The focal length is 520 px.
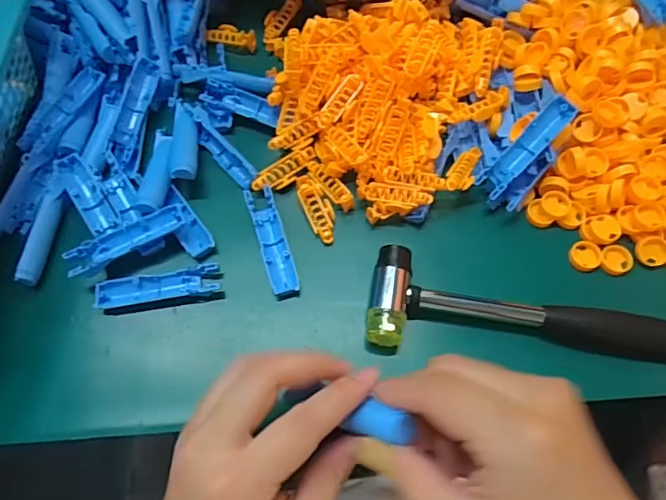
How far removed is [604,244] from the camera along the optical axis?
1.130 ft

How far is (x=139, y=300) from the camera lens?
0.333 meters

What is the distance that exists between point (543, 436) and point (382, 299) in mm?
146

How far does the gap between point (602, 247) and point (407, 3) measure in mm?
218

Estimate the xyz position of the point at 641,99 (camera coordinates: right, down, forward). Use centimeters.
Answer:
(21.3, -10.4, 35.7)

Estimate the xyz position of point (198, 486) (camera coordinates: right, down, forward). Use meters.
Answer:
(-0.054, 0.096, 0.209)

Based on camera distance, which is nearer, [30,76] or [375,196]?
[375,196]

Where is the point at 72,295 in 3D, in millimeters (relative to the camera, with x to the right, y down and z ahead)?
(-171, 30, 339)

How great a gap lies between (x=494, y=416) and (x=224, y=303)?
0.656 ft

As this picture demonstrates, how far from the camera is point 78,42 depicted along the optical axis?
39.0 cm

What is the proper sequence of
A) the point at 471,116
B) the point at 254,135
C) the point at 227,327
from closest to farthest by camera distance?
the point at 227,327 → the point at 471,116 → the point at 254,135

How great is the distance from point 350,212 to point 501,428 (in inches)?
8.18

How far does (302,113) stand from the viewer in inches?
14.37

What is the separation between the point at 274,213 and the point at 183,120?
0.323ft

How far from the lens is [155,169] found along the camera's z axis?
0.357 meters

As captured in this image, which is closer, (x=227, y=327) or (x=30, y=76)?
(x=227, y=327)

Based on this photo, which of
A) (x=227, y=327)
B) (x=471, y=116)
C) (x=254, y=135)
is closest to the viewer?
(x=227, y=327)

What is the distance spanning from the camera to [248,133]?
1.315 ft

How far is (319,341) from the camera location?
32.7 centimetres

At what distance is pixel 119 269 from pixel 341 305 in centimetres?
15.4

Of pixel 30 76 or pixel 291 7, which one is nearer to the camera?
pixel 30 76

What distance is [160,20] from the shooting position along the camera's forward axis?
0.394 metres

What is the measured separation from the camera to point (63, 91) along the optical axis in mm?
375
